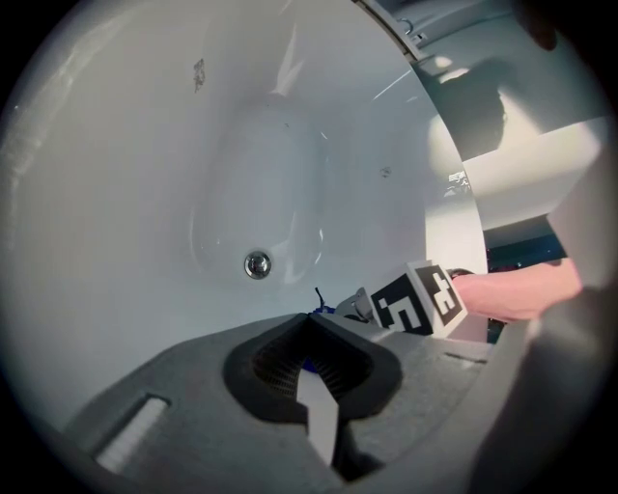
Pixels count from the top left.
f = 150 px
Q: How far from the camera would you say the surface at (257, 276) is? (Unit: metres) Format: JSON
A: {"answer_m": 0.338}
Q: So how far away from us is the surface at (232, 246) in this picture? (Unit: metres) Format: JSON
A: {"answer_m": 0.321}
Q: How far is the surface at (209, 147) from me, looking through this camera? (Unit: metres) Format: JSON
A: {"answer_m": 0.295}
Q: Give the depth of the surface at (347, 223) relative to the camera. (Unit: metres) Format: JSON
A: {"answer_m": 0.419}
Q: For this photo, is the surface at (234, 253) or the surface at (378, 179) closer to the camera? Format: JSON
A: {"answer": "surface at (234, 253)"}
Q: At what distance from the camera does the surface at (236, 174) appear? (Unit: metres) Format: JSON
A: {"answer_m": 0.348}
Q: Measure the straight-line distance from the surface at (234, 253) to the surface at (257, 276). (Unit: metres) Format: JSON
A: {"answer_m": 0.078}
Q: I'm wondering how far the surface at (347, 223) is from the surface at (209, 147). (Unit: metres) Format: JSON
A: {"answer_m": 0.439}
